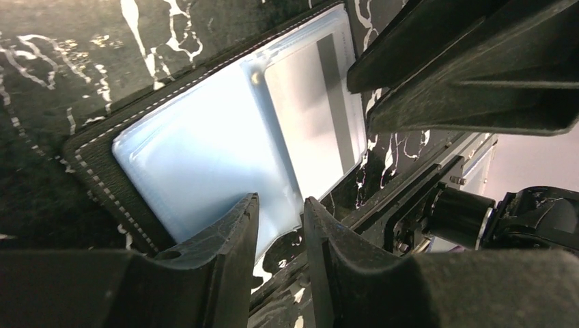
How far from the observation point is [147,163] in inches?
4.13

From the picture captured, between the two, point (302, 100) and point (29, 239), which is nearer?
point (29, 239)

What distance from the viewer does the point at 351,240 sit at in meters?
0.089

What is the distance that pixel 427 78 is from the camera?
0.114 m

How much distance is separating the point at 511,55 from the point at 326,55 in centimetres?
8.1

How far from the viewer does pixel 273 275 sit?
0.187 m

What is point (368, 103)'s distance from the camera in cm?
20.7

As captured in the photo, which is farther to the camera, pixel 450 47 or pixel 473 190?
pixel 473 190

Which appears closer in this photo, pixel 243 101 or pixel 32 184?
pixel 32 184

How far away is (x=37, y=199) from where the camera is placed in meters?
0.093

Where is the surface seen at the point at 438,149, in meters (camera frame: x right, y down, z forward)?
(0.188, -0.020, 0.357)

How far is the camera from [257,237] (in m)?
0.158

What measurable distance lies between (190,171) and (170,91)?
3.2cm

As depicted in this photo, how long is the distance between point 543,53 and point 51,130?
0.175 meters

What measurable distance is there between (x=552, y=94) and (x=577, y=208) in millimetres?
228

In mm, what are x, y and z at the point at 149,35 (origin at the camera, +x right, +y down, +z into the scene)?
(-48, -47, 104)

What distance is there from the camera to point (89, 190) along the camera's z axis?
0.103 metres

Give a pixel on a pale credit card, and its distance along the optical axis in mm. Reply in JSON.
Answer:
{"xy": [307, 116], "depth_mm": 158}
